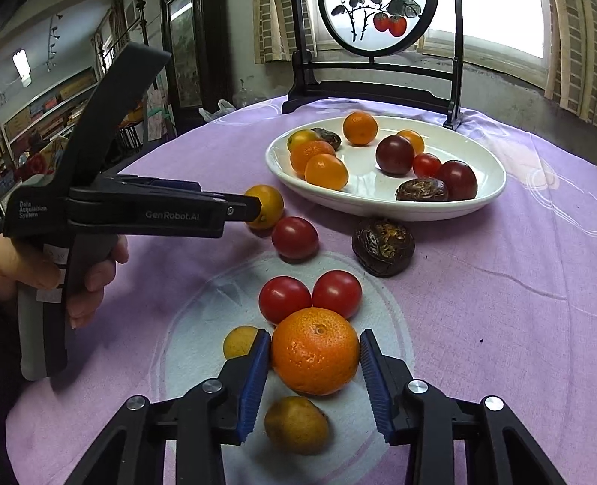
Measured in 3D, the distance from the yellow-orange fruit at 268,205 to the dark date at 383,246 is 95 mm.
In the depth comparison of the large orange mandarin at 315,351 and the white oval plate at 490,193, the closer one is the large orange mandarin.
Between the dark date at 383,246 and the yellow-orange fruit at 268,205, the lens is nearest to the dark date.
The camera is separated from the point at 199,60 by 1210 mm.
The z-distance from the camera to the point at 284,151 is 293 mm.
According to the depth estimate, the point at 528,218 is 194 mm from the camera.
